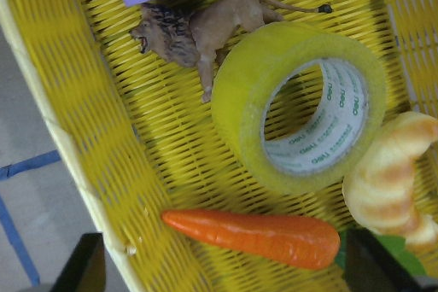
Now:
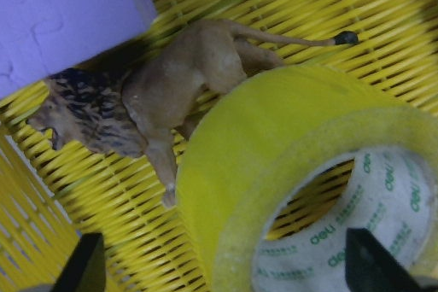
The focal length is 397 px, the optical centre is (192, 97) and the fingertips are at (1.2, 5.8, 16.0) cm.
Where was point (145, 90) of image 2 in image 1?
[204, 22]
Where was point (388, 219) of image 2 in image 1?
[339, 125]
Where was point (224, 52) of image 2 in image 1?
[254, 6]
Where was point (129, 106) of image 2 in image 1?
[193, 31]
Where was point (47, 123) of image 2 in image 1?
[142, 34]
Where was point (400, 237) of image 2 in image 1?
[345, 133]
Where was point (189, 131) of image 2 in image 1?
[221, 59]
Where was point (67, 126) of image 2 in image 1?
[154, 37]
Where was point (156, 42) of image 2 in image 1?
[208, 0]
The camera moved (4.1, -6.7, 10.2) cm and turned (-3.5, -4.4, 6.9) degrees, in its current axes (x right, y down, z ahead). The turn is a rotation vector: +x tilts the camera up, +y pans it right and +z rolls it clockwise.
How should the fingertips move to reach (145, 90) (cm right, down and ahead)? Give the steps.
In image 1: (204, 22)
Lens distortion: small
Corrected for the turn = (204, 22) rotated by (3.5, 4.4, -6.9) degrees = (224, -7)
Disparity in y = -7 − 90 = -97 px
Pixels from centre = -7 − 97 = -104 px
Depth = (focal length × move down − pixels from centre × move ahead) ÷ disparity = (397 × (-6.7) − (-104) × 10.2) ÷ (-97) = (-2659.9 − (-1060.8)) ÷ (-97) = -1599.1 ÷ (-97) = 16.5 cm
Right of the camera = (x − centre x) × depth ÷ focal length = (145 − 192) × 16.5 ÷ 397 = -2.0 cm
Down from the camera = (y − centre y) × depth ÷ focal length = (90 − 97) × 16.5 ÷ 397 = -0.3 cm
Offset = (right, down, depth) − fingertips = (-2.0, -0.3, 16.5) − (1.2, 5.8, 16.0) = (-3.2, -6.1, 0.5) cm
Would the fingertips close on that exact spot? no
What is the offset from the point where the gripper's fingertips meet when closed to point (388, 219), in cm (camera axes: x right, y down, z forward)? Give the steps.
In image 1: (339, 125)
Lens distortion: small
Corrected for the turn = (339, 125) rotated by (3.5, 4.4, -6.9) degrees = (375, 81)
Disparity in y = 81 − 219 = -138 px
Pixels from centre = 81 − 97 = -16 px
Depth = (focal length × move down − pixels from centre × move ahead) ÷ disparity = (397 × (-6.7) − (-16) × 10.2) ÷ (-138) = (-2659.9 − (-163.2)) ÷ (-138) = -2496.7 ÷ (-138) = 18.1 cm
Right of the camera = (x − centre x) × depth ÷ focal length = (388 − 192) × 18.1 ÷ 397 = 8.9 cm
Down from the camera = (y − centre y) × depth ÷ focal length = (219 − 97) × 18.1 ÷ 397 = 5.6 cm
Offset = (right, down, depth) − fingertips = (8.9, 5.6, 18.1) − (1.2, 5.8, 16.0) = (7.7, -0.2, 2.1) cm
Would the fingertips close on that exact spot? no
